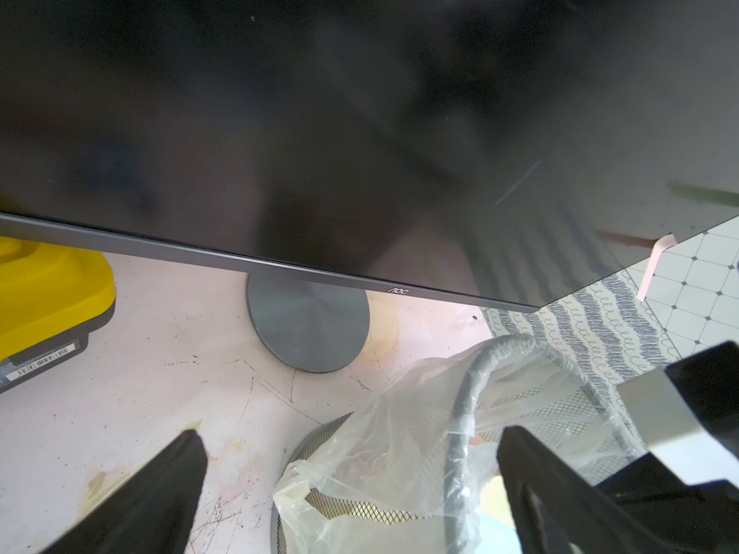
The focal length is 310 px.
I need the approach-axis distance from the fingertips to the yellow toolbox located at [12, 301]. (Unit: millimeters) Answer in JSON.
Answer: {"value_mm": 72}
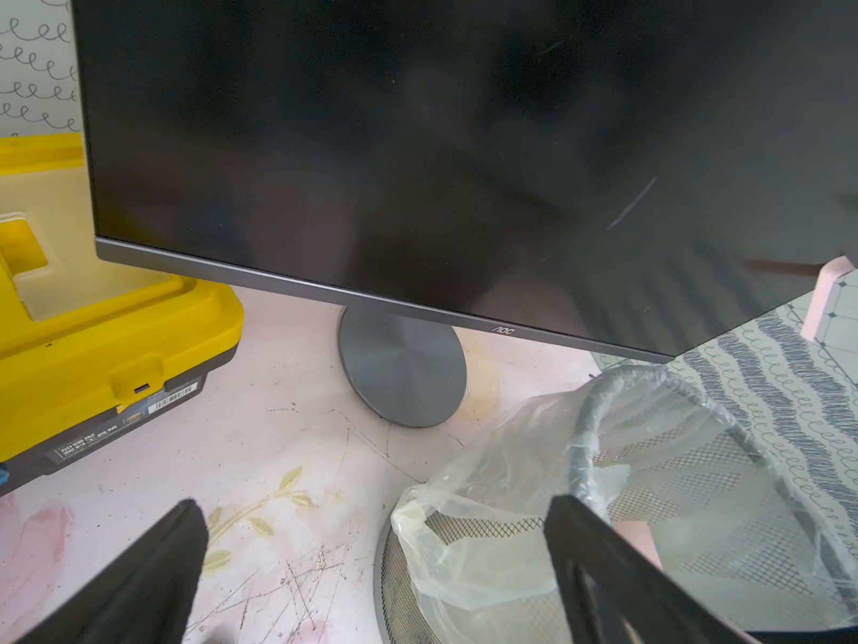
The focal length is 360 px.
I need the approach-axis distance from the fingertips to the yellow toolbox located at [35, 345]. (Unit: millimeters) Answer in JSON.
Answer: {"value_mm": 91}
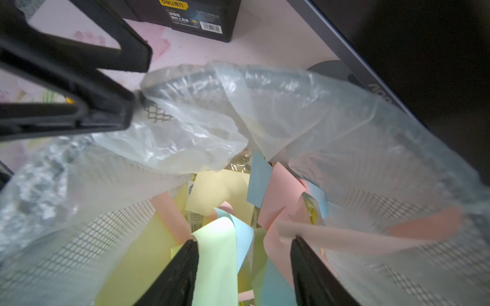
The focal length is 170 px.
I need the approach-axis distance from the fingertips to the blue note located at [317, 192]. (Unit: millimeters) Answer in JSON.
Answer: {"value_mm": 88}
